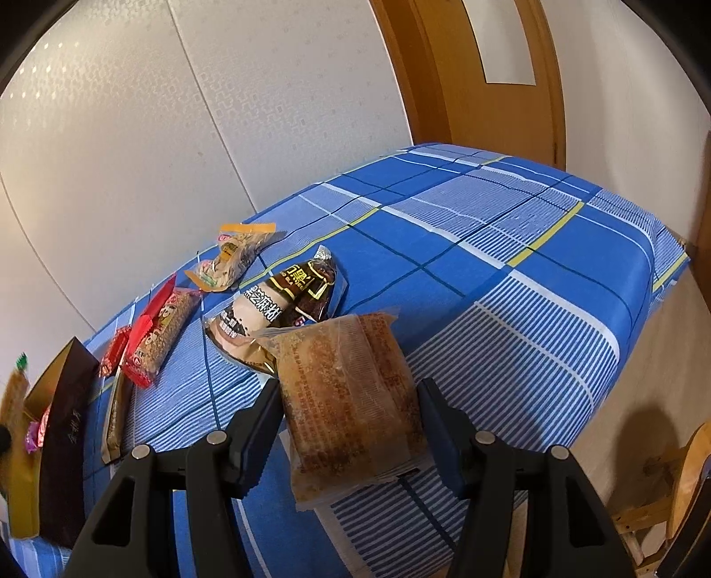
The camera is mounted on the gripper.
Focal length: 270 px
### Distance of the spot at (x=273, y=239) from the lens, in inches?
Approx. 11.9 in

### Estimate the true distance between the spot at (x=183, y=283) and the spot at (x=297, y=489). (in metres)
Approx. 0.309 m

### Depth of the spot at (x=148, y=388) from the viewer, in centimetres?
Approx. 19.1 cm

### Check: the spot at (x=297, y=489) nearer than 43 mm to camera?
No

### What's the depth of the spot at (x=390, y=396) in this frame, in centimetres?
Approx. 10.9 cm

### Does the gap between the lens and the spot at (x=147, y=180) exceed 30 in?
No

